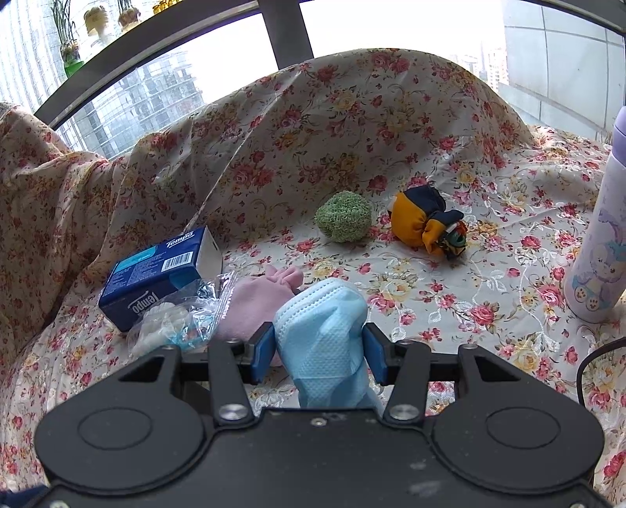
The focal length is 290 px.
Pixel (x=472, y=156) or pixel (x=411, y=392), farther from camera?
pixel (x=472, y=156)
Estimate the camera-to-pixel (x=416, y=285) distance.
about 27.3 centimetres
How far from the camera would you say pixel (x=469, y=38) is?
about 49.9 centimetres
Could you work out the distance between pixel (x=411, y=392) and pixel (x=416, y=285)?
about 22.2 centimetres
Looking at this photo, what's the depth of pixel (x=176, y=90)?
about 55.6 centimetres
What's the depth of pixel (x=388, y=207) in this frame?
about 37.0 centimetres
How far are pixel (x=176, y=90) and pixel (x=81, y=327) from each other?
about 55.4 centimetres
